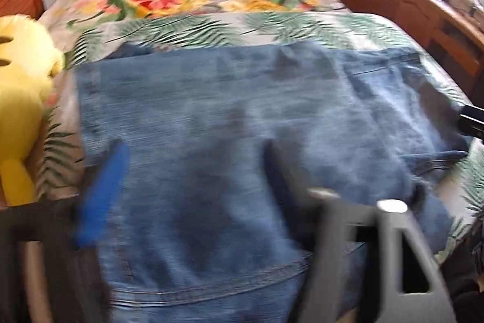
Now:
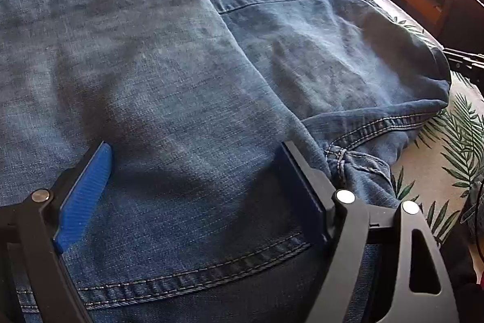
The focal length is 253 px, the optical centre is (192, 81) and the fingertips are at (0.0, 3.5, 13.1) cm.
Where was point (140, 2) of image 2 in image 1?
[305, 73]
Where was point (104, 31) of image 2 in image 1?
[289, 92]
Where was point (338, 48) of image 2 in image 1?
[405, 111]
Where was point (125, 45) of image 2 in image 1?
[307, 104]
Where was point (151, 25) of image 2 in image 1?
[318, 91]
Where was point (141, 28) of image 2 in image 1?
[312, 94]
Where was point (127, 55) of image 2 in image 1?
[310, 111]
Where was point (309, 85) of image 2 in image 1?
[393, 138]
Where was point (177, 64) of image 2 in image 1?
[336, 119]
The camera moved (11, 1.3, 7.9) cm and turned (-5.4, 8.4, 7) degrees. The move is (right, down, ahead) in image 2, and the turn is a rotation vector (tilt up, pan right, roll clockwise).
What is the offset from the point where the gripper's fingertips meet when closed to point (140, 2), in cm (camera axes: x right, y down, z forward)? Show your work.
Match in image 1: (305, 73)
Lens distortion: too large to triangulate
Depth ≈ 16.6 cm
Right of the camera ≈ -3.6 cm
Down from the camera ≈ -5.5 cm
From the fingertips = (right, down, depth) − fingertips = (-3.6, -5.5, 16.6) − (0.0, 3.5, 13.1) = (-3.6, -9.0, 3.5) cm
Would the fingertips close on that exact spot? no
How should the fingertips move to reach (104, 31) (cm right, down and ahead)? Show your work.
Match in image 1: (289, 92)
Lens distortion: too large to triangulate
Depth ≈ 14.8 cm
Right of the camera ≈ -5.4 cm
Down from the camera ≈ -3.1 cm
From the fingertips = (right, down, depth) − fingertips = (-5.4, -3.1, 14.8) − (0.0, 3.5, 13.1) = (-5.4, -6.6, 1.7) cm
Would the fingertips close on that exact spot? no
